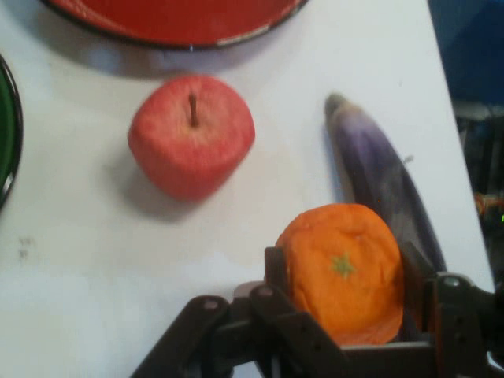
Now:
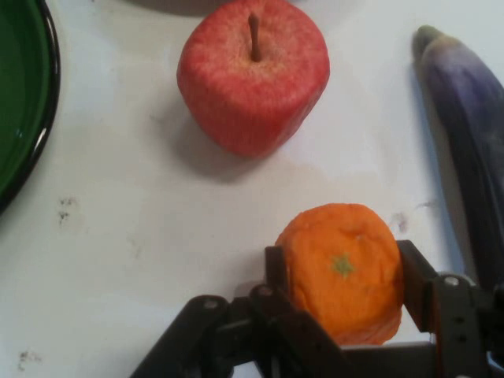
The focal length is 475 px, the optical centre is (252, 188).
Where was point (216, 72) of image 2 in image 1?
[161, 137]
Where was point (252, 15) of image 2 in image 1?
[191, 92]
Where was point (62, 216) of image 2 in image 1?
[22, 254]
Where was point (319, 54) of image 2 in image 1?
[246, 124]
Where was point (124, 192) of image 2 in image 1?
[78, 232]
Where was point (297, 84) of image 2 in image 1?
[228, 148]
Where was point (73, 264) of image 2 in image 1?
[33, 297]
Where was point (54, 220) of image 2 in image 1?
[15, 258]
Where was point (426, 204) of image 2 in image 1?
hidden
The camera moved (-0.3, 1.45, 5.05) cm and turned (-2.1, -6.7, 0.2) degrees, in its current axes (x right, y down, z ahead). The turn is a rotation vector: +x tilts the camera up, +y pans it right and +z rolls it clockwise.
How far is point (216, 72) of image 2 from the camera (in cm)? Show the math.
Same point in image 1: (161, 137)
Lens distortion: small
Without the rotation = (161, 137) rotated by (2.1, 6.7, -0.2) degrees = (217, 120)
Parallax in y = 120 - 72 = 48 px
Pixels from centre = 120 - 188 = -68 px
Depth = (focal length * move down - pixels from centre * move ahead) / parallax = (475 * 1.45 - (-68) * 5.05) / 48 = (688.75 - (-343.4)) / 48 = 1032.15 / 48 = 21.5 cm
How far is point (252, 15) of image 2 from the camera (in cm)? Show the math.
Same point in image 1: (191, 92)
Lens distortion: small
Without the rotation = (191, 92) rotated by (2.1, 6.7, -0.2) degrees = (246, 75)
Parallax in y = 75 - 15 = 60 px
Pixels from centre = 75 - 188 = -113 px
Depth = (focal length * move down - pixels from centre * move ahead) / parallax = (475 * 1.45 - (-113) * 5.05) / 60 = (688.75 - (-570.65)) / 60 = 1259.4 / 60 = 21.0 cm
